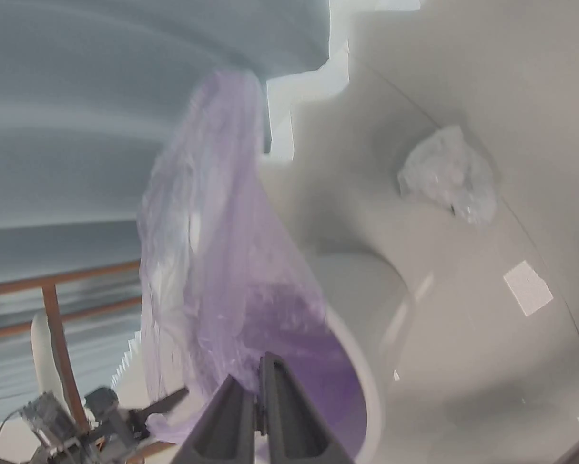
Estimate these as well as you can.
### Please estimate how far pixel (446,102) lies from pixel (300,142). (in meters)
0.245 m.

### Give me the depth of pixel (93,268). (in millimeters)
432 mm.

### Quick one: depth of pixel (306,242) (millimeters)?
447 mm.

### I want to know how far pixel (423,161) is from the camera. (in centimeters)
27.5 cm.

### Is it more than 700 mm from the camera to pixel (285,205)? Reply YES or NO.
NO.

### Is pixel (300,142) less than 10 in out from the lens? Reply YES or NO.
NO.

